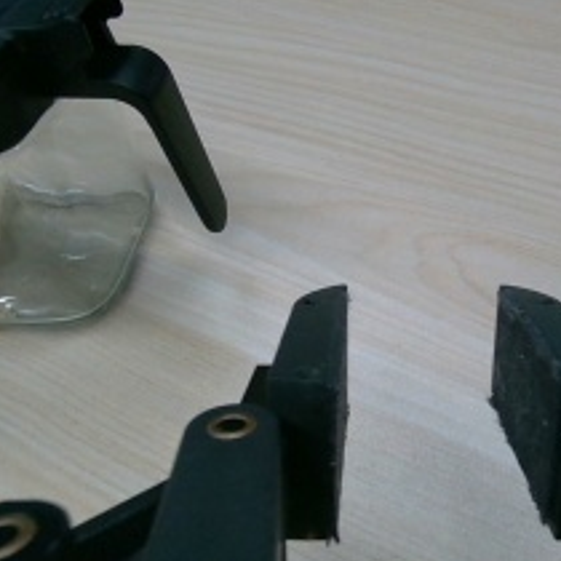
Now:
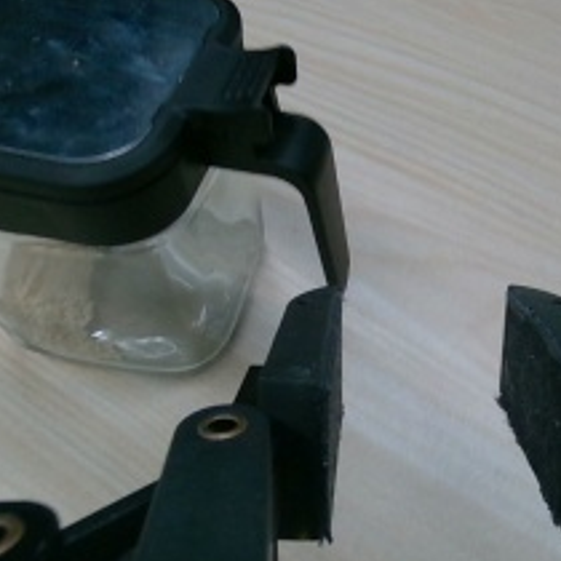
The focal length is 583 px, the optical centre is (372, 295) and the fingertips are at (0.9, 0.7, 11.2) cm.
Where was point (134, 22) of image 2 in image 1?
out of view
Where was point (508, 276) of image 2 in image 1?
[394, 209]
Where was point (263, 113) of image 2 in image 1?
[77, 25]
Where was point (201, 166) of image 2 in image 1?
[42, 99]
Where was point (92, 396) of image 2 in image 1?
out of view
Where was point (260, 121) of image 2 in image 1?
[77, 33]
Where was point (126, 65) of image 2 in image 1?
out of view
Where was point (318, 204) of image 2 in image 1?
[161, 123]
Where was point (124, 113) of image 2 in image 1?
out of view
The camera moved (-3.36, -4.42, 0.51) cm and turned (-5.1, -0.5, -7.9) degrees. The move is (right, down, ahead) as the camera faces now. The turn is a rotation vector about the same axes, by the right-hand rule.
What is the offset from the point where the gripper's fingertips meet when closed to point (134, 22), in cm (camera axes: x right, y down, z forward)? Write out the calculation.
Same point in image 1: out of view, so can't triangulate
Depth ≈ 13.7 cm
Right of the camera = (x - centre x) * depth / focal length = (134 - 372) * 13.7 / 583 = -5.6 cm
Down from the camera = (y - centre y) * depth / focal length = (22 - 295) * 13.7 / 583 = -6.4 cm
From the fingertips = (right, down, depth) - fingertips = (-5.6, -6.4, 13.7) - (0.9, 0.7, 11.2) = (-6.5, -7.1, 2.5) cm
Between the fingers? no
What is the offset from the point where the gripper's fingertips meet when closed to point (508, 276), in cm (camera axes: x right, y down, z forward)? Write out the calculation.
Same point in image 1: (394, 209)
Lens distortion: small
Without the rotation = (394, 209) rotated by (5.1, 0.5, 7.9) degrees = (415, 160)
Disparity in y = 160 - 276 = -116 px
Pixels from centre = 160 - 295 = -135 px
Depth = (focal length * move down - pixels from centre * move ahead) / disparity = (583 * (-4.42) - (-135) * 0.51) / (-116) = (-2576.86 - (-68.85)) / (-116) = -2508.01 / (-116) = 21.6 cm
Right of the camera = (x - centre x) * depth / focal length = (508 - 372) * 21.6 / 583 = 5.0 cm
Down from the camera = (y - centre y) * depth / focal length = (276 - 295) * 21.6 / 583 = -0.7 cm
From the fingertips = (right, down, depth) - fingertips = (5.0, -0.7, 21.6) - (0.9, 0.7, 11.2) = (4.1, -1.4, 10.4) cm
Between the fingers? no
